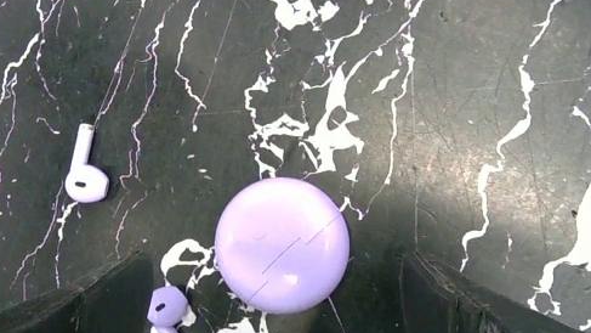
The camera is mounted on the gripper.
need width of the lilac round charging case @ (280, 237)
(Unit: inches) 1.9
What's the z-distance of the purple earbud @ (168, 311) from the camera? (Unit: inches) 7.3
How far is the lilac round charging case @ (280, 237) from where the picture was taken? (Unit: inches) 6.6
